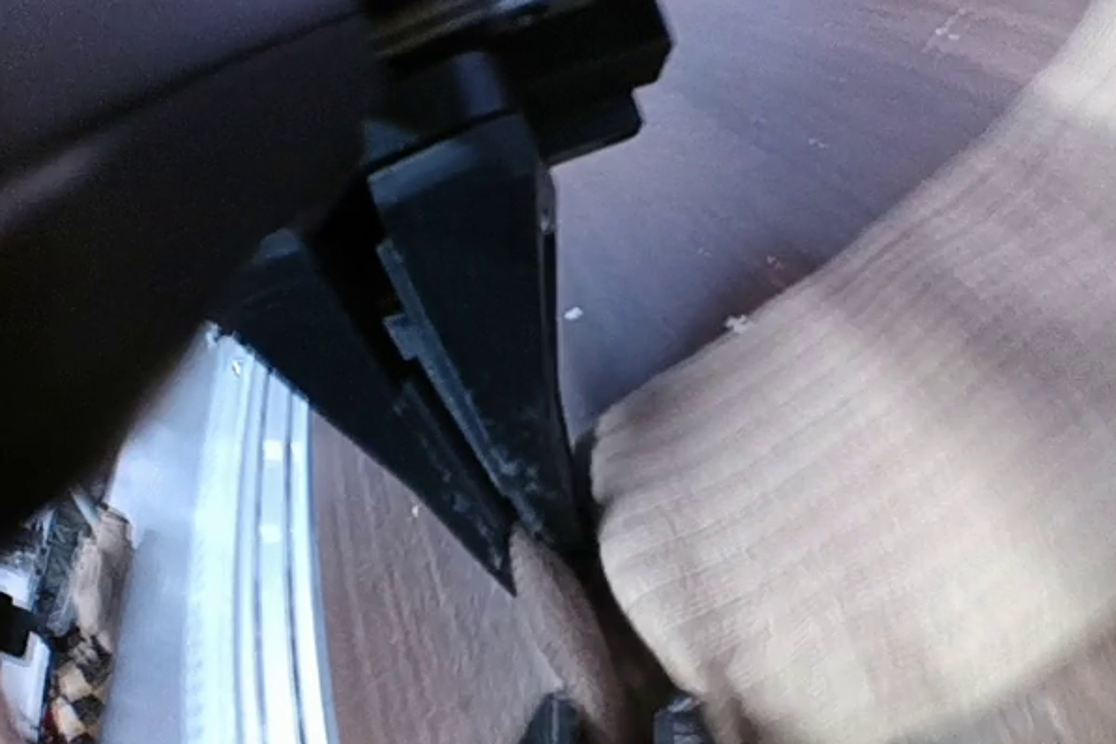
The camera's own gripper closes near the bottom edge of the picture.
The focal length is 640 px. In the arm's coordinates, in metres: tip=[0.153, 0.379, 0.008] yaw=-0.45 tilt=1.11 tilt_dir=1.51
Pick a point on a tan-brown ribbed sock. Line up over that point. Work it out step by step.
Tan-brown ribbed sock: at (909, 486)
Going straight down, the gripper lands at: (618, 718)
Offset right in the image ~ 0.050 m
Offset up in the image ~ 0.027 m
Image right, in the arm's axes = (cos(yaw), sin(yaw)) = (cos(-0.45), sin(-0.45)) = (0.900, -0.435)
Image up, in the arm's axes = (-sin(yaw), cos(yaw)) = (0.435, 0.900)
Move = offset right * image right + offset up * image up = 0.050 * (0.900, -0.435) + 0.027 * (0.435, 0.900) = (0.057, 0.003) m
Goal = tip + move = (0.153, 0.379) + (0.057, 0.003) = (0.210, 0.382) m
Distance to move = sqrt(0.057**2 + 0.003**2) = 0.057 m
Lined up before moving (within 0.02 m)? 0.057 >= 0.02, so no
